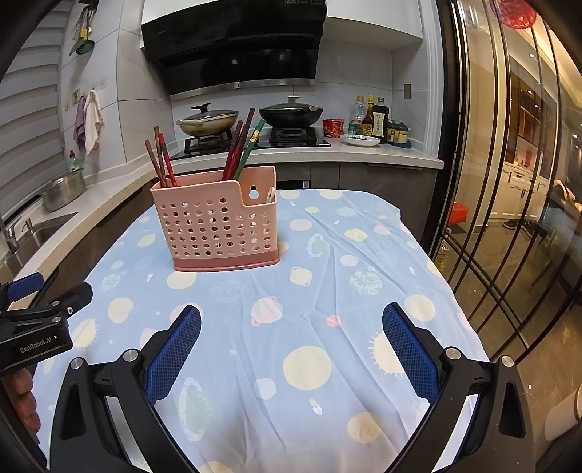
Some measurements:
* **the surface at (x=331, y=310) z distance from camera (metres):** 0.284
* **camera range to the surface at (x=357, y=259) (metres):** 0.369
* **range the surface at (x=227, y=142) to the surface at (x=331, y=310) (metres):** 1.085
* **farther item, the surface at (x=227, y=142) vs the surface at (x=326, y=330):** surface at (x=227, y=142)
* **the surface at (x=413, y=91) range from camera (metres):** 0.911
